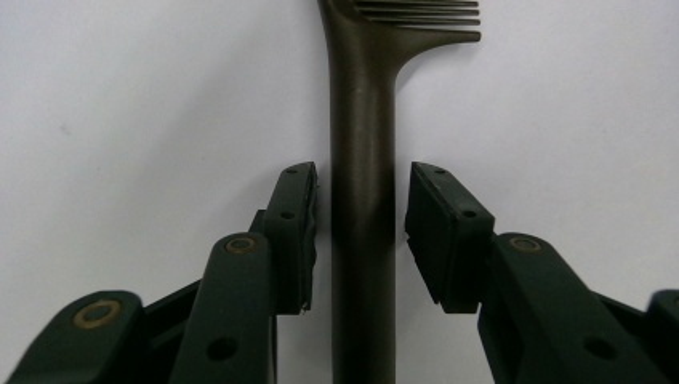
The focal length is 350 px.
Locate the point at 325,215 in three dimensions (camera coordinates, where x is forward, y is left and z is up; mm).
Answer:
(113, 4, -7)

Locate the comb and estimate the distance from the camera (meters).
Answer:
(364, 160), 0.088 meters

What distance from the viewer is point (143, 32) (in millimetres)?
107

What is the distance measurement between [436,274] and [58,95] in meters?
0.12

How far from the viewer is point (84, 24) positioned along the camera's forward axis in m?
0.11

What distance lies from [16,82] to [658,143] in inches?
8.18

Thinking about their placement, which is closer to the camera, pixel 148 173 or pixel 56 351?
pixel 56 351

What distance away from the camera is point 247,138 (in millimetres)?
111

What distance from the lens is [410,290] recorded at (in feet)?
0.39

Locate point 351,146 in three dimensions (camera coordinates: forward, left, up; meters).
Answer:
(0.088, -0.003, 0.012)

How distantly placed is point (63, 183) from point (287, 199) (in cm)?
8.3

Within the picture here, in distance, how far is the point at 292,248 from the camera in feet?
0.24

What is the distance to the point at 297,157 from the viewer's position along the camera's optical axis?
11.2 centimetres

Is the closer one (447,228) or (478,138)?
(447,228)

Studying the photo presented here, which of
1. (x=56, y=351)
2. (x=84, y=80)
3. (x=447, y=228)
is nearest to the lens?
(x=56, y=351)

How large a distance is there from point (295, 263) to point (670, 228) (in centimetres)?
13.0

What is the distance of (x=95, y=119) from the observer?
0.359 feet

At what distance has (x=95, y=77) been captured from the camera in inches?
4.26
